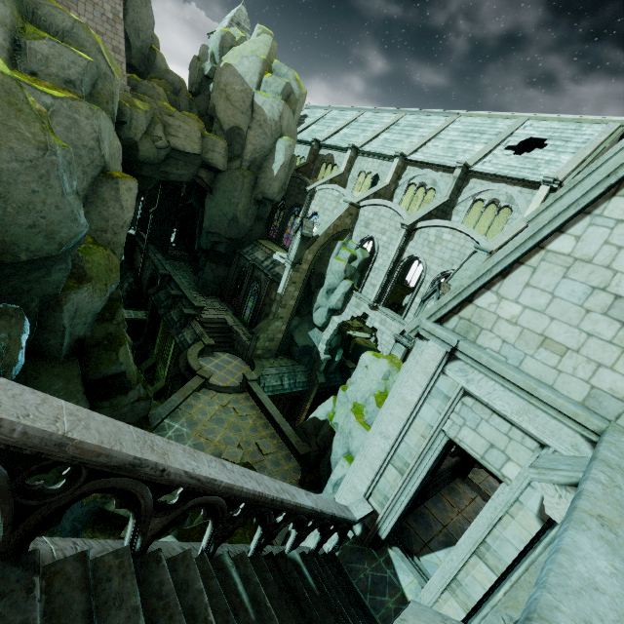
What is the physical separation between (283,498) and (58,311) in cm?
1214

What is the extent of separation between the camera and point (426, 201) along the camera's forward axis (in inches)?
1396

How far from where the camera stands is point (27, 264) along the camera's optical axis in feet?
30.9

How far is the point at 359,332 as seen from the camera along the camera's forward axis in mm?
39625

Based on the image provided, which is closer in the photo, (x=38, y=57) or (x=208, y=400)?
(x=38, y=57)

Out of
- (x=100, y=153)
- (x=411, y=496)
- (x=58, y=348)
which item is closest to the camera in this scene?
(x=411, y=496)

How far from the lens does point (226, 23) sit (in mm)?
43375

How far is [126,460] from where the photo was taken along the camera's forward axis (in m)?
2.15

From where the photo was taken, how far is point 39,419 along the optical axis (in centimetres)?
177

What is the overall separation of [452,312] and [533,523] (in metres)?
3.67

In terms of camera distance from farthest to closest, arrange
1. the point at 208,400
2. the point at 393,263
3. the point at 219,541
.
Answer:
the point at 393,263 > the point at 208,400 > the point at 219,541

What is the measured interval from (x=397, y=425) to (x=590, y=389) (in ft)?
10.9

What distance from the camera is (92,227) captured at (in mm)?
15500

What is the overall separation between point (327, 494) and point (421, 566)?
2.92m

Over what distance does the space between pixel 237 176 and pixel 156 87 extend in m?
8.33

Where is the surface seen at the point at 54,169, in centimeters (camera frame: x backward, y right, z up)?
(-807, -667, 369)

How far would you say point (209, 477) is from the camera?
2830 millimetres

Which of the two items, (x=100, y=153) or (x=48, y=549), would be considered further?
(x=100, y=153)

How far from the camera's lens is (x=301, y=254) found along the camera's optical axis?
80.9 ft

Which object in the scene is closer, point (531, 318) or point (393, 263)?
point (531, 318)

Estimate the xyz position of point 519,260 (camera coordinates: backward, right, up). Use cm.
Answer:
(-550, 365, 90)

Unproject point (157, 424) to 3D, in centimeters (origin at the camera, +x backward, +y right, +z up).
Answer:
(-1708, -846, -616)

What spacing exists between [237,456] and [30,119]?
54.1ft
